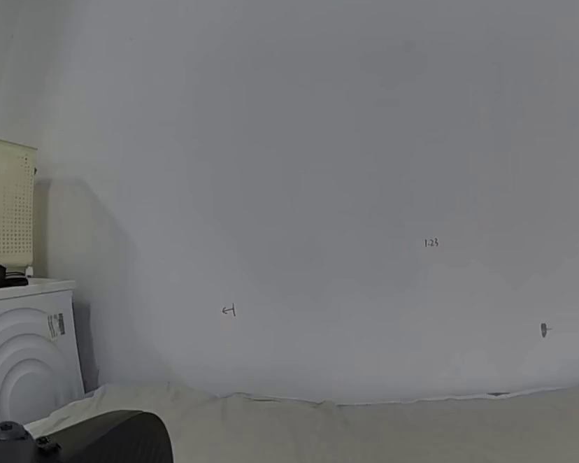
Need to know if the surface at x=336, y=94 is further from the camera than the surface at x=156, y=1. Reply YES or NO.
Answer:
NO
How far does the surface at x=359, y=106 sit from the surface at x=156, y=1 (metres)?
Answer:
1.01 meters
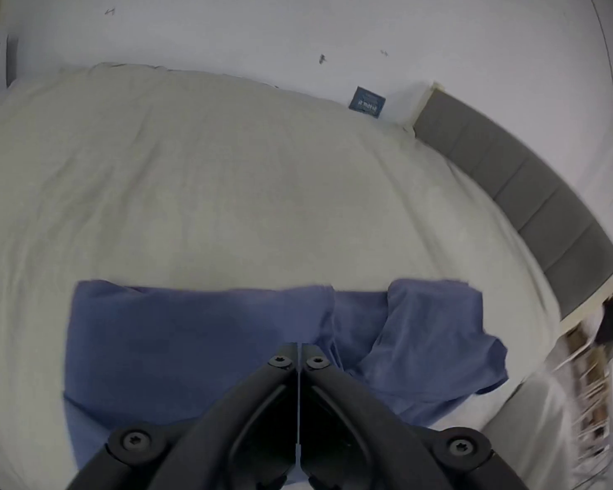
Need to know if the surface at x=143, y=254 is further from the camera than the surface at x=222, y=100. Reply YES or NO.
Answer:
NO
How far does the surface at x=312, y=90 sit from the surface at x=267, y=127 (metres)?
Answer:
0.69 meters
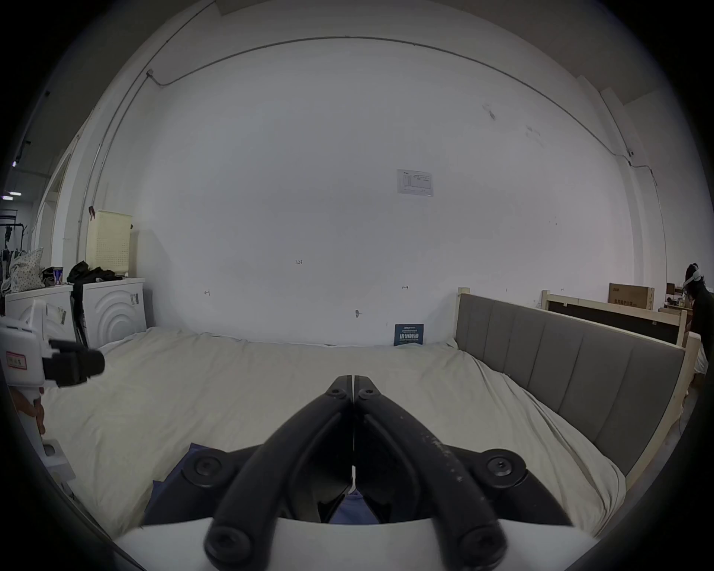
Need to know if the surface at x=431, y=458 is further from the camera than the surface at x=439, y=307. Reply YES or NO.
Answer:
NO
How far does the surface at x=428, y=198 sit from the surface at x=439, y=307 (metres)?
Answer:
0.66 meters
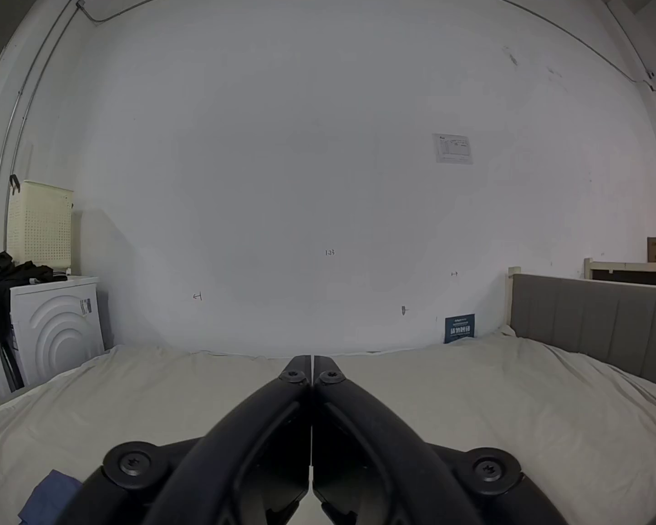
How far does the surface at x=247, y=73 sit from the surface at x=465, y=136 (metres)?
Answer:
1.23 meters
